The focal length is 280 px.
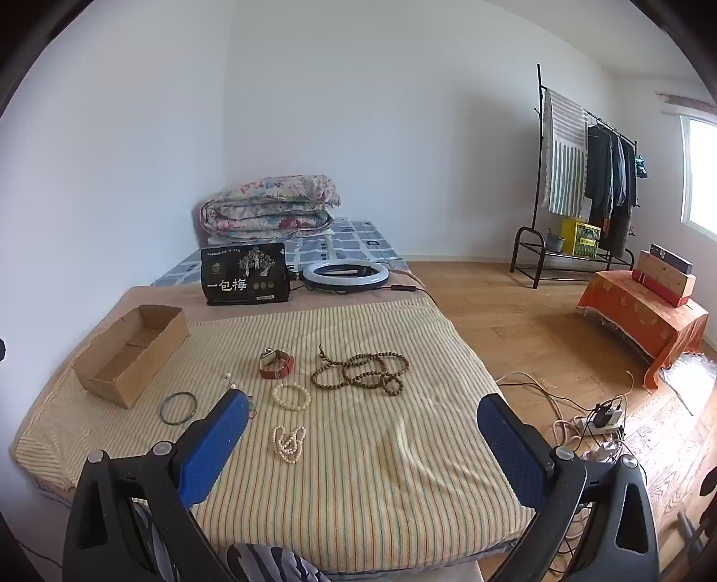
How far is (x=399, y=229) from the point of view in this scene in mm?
1912

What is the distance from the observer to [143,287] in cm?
74.6

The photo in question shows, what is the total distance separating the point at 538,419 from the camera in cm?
69.8

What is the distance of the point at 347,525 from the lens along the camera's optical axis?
222mm

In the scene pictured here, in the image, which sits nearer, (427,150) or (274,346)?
(274,346)

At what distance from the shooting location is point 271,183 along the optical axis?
1.241m

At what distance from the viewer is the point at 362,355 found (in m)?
0.485

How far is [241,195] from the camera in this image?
3.955 ft

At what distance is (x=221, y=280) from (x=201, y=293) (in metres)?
0.147

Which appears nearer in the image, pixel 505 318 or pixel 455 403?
pixel 455 403

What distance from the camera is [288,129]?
1.480 meters

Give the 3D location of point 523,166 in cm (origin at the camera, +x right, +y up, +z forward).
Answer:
(131.2, 116.6, 171.8)

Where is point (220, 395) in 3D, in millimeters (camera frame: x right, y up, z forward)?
(-225, -135, 388)

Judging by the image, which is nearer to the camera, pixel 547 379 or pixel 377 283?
pixel 377 283

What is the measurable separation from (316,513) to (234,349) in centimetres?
35.9

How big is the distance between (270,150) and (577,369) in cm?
210.8

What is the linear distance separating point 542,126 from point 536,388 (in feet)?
5.709
